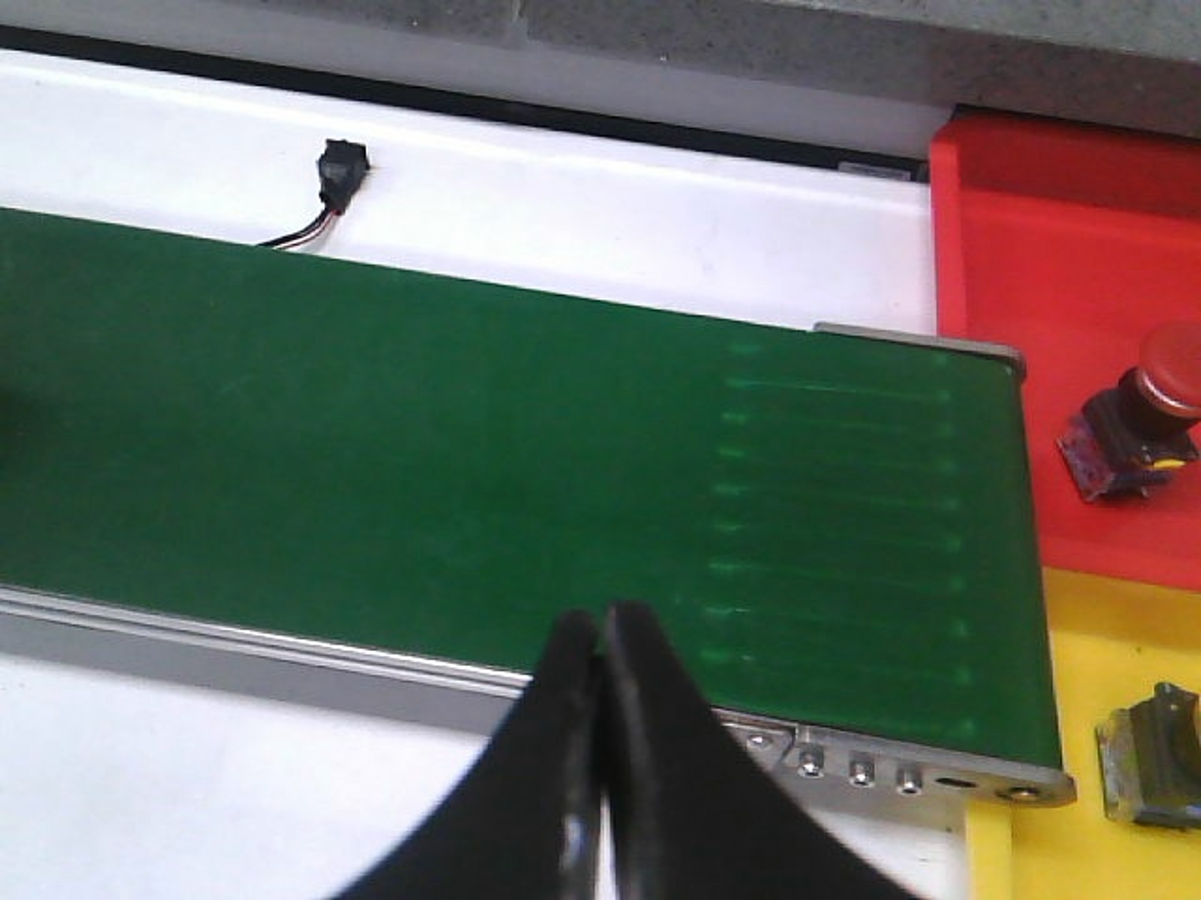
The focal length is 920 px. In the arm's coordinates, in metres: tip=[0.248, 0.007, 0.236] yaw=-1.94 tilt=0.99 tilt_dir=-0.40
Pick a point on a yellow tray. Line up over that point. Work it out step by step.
Yellow tray: pixel (1123, 636)
Where the gripper would land: below the image
Gap right in the image ~ 0.203 m
Gap up in the image ~ 0.099 m
Image right, in the arm's axes = (cos(yaw), sin(yaw)) = (cos(-1.94), sin(-1.94)) = (-0.361, -0.933)
Image up, in the arm's axes = (-sin(yaw), cos(yaw)) = (0.933, -0.361)
Move = gap right * image right + gap up * image up = 0.203 * (-0.361, -0.933) + 0.099 * (0.933, -0.361) = (0.019, -0.225) m
Target = tip + move = (0.248, 0.007) + (0.019, -0.225) = (0.267, -0.218) m
Length of the move = sqrt(0.019**2 + (-0.225)**2) = 0.226 m
Lined up already (within 0.02 m)? 0.226 >= 0.02, so no
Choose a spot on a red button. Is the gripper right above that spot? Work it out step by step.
Red button: pixel (1170, 357)
Where the gripper would land: below the image
Gap right in the image ~ 0.211 m
Gap up in the image ~ 0.174 m
Image right, in the arm's axes = (cos(yaw), sin(yaw)) = (cos(-1.94), sin(-1.94)) = (-0.361, -0.933)
Image up, in the arm's axes = (-sin(yaw), cos(yaw)) = (0.933, -0.361)
Move = gap right * image right + gap up * image up = 0.211 * (-0.361, -0.933) + 0.174 * (0.933, -0.361) = (0.086, -0.260) m
Target = tip + move = (0.248, 0.007) + (0.086, -0.260) = (0.334, -0.253) m
Length of the move = sqrt(0.086**2 + (-0.260)**2) = 0.274 m
Lined up (within 0.02 m)? 0.274 >= 0.02, so no
